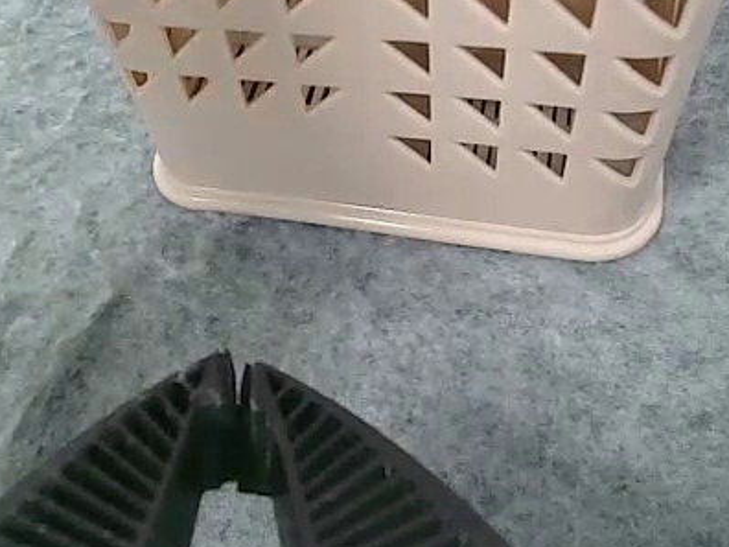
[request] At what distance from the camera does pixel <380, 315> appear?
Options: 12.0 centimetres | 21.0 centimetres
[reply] 21.0 centimetres
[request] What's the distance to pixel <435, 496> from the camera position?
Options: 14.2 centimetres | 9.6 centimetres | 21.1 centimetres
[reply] 9.6 centimetres
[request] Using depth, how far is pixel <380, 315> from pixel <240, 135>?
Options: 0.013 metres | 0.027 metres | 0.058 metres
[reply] 0.058 metres
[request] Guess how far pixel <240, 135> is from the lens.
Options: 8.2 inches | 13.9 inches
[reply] 8.2 inches
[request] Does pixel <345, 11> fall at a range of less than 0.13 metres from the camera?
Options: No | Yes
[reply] No
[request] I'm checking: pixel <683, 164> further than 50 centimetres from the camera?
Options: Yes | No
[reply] No
